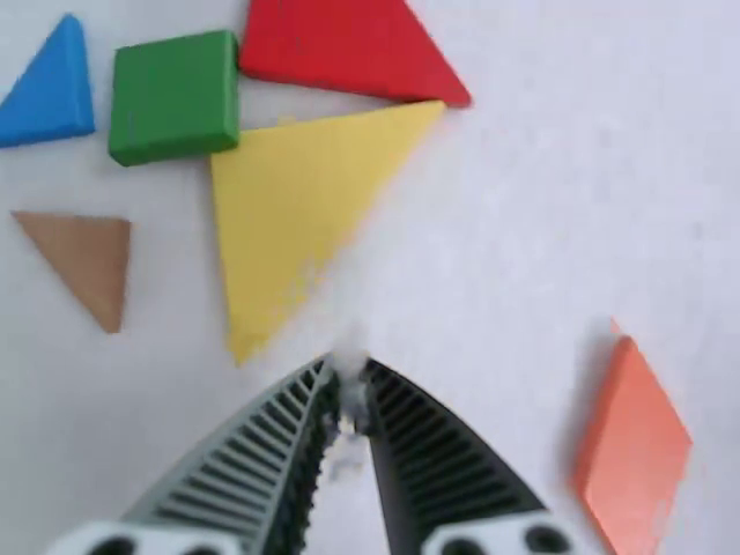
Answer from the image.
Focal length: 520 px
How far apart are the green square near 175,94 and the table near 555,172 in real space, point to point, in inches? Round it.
4
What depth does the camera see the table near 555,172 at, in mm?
148
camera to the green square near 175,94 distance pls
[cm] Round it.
14
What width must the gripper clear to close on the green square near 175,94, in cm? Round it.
4
